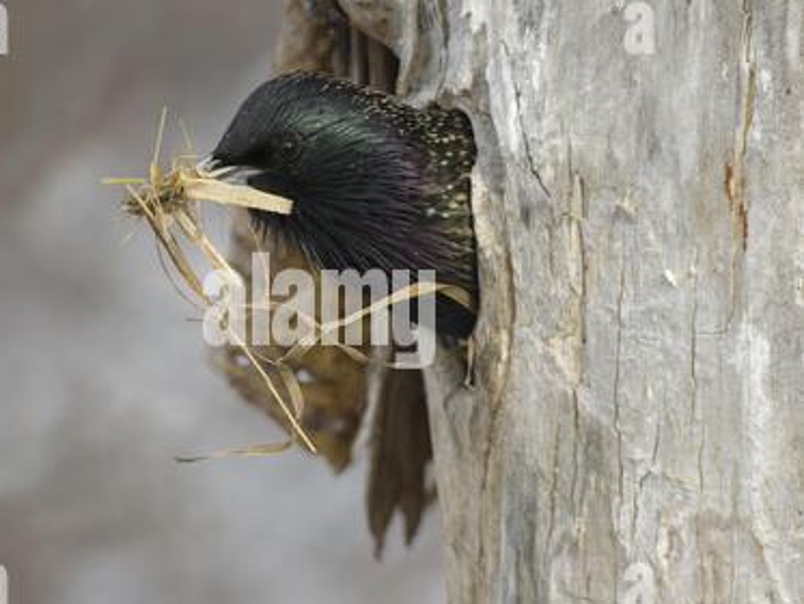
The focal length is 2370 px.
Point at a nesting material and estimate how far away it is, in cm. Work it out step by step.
Position in the image: (186, 221)
Endpoints: (151, 160), (315, 449)
Size in pixels = sqrt((315 - 151)^2 + (449 - 160)^2) = 332 px
Actual size ≈ 9.0 cm
Distance = focal length * actual size / size in pixels = 2370 * 9.0 / 332 = 64.2 cm
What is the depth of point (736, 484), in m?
0.62
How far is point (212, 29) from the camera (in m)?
0.93
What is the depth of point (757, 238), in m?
0.61
